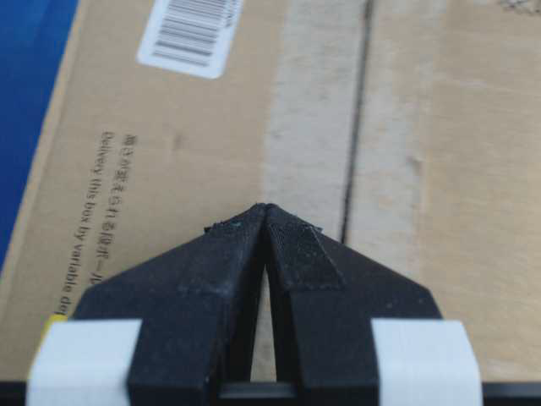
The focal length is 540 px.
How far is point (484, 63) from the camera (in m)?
0.170
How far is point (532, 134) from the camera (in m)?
0.164
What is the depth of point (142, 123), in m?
0.154
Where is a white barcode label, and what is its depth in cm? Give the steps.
Location: (188, 35)
Endpoints: (149, 21), (232, 41)
Size in the image = √((232 - 149)² + (41 - 21)²) = 85 px
Actual size ≈ 2.6 cm
Depth = focal length · actual size / size in the image = 540 · 2.6 / 85 = 16.5 cm
